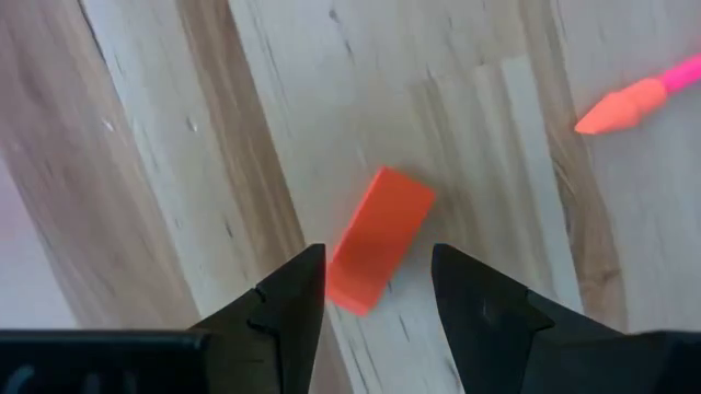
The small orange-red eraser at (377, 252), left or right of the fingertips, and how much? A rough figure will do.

2 mm left

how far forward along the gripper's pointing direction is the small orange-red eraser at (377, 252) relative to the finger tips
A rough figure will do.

about 9 mm

